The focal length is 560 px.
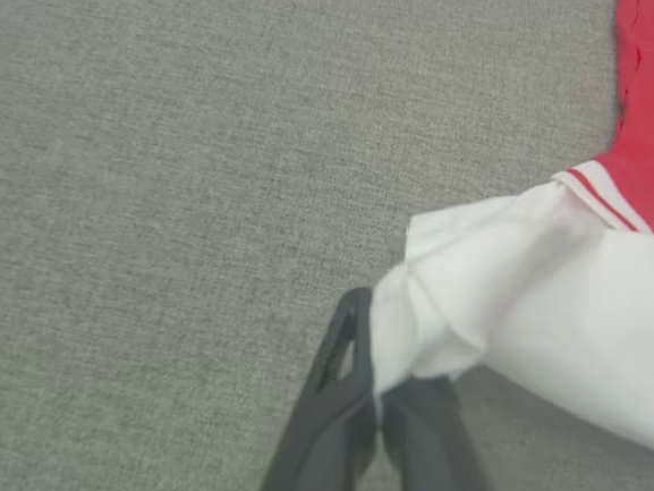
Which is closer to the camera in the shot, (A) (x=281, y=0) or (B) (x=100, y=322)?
(B) (x=100, y=322)

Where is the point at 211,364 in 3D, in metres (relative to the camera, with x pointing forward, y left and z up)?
(0.157, 0.031, -0.033)

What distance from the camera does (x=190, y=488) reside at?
0.143 metres

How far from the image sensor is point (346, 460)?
6.8cm

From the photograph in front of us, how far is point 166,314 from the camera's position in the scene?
163mm

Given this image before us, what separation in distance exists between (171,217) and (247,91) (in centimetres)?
5.6

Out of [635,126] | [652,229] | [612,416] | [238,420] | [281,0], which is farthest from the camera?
[281,0]

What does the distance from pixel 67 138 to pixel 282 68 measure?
76 mm

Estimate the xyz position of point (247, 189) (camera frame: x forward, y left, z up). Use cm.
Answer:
(18.2, 2.5, 1.8)

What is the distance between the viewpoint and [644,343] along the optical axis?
0.387 feet

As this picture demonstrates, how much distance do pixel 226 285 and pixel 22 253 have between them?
5.9 centimetres

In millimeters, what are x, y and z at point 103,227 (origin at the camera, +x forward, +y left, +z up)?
(176, 66, 5)

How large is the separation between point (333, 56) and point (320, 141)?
42 mm

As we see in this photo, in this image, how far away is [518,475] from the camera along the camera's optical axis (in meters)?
0.144

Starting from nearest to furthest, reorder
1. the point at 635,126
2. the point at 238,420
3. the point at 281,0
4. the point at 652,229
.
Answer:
the point at 238,420 → the point at 652,229 → the point at 635,126 → the point at 281,0

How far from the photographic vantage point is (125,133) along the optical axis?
0.635 feet

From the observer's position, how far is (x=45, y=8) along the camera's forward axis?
22.7 cm

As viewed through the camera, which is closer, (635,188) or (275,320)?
(275,320)

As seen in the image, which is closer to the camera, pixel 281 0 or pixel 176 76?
pixel 176 76

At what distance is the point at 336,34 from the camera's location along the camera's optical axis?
0.220 m

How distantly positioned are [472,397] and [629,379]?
0.046 meters

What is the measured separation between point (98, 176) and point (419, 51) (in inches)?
4.90

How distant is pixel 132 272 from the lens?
169 millimetres
